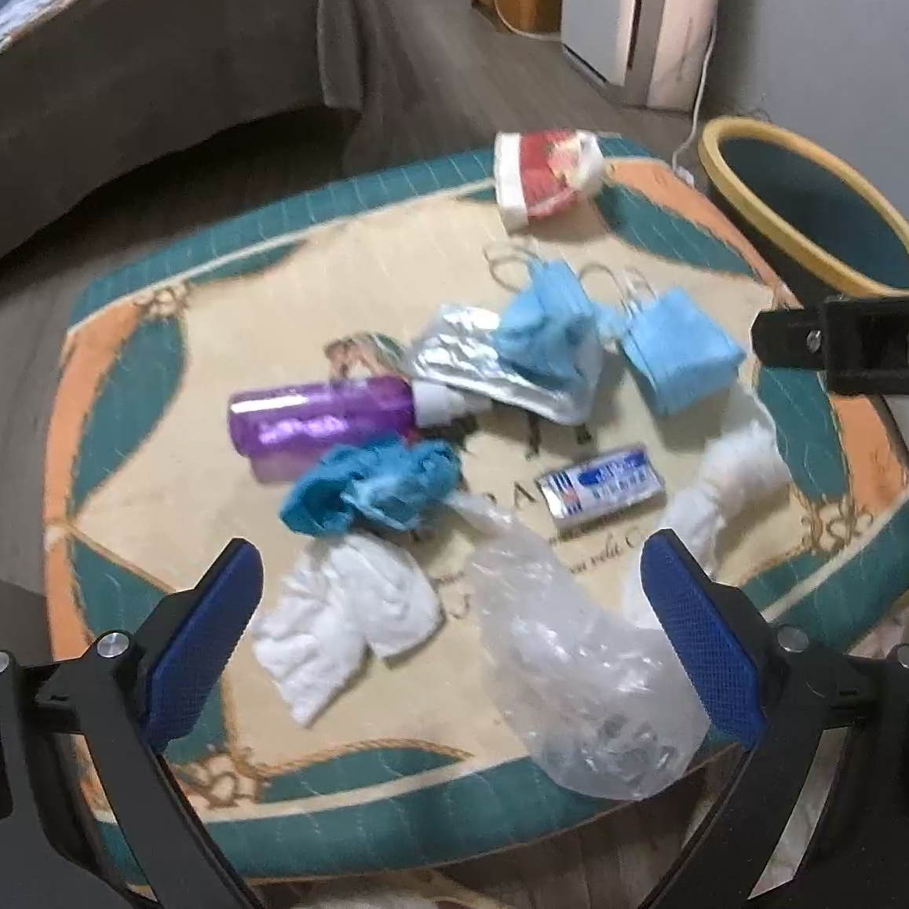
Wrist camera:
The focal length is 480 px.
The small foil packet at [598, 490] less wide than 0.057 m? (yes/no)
yes
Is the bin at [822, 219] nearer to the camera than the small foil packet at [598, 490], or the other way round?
the small foil packet
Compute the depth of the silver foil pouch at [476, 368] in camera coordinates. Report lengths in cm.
23.3 cm
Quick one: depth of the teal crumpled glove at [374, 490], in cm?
18.1 cm
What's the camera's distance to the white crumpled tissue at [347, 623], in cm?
18.0 cm
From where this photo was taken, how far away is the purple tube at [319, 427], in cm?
21.6 cm
